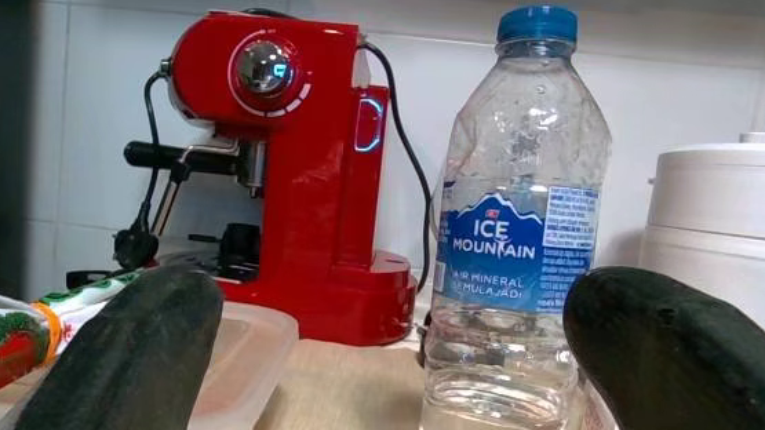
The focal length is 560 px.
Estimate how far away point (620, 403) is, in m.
0.086
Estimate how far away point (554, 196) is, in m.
0.197
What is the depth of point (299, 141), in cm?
49.0
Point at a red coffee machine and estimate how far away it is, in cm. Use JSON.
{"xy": [297, 115], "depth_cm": 48.5}
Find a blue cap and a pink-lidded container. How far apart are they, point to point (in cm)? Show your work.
Blue cap: pixel (529, 22), depth ≈ 21.5 cm
Pink-lidded container: pixel (257, 336), depth ≈ 29.8 cm
Gap across the image ≈ 18.0 cm
Depth gap = 29.8 − 21.5 = 8.3 cm
Distance = √(gap across the image² + depth gap²) = √(18.0² + 8.3²) = 19.8 cm
